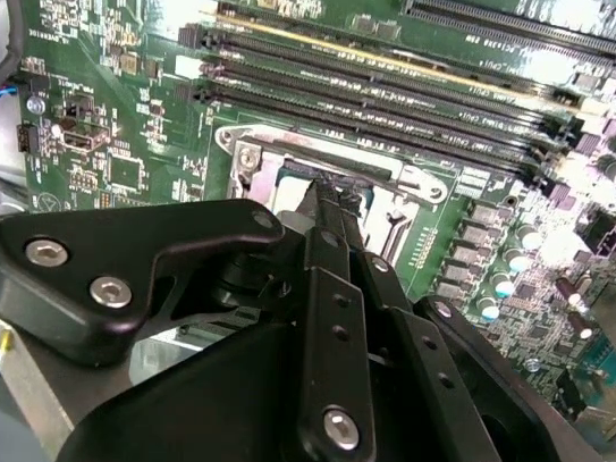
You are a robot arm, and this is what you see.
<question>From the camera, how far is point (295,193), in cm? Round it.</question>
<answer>Approximately 20 centimetres.</answer>
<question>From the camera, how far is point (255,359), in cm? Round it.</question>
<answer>Approximately 8 centimetres.</answer>
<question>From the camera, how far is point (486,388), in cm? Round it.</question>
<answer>Approximately 10 centimetres.</answer>
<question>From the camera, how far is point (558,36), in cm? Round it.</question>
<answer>Approximately 16 centimetres.</answer>
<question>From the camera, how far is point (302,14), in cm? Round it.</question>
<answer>Approximately 17 centimetres.</answer>
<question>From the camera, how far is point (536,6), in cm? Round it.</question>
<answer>Approximately 16 centimetres.</answer>
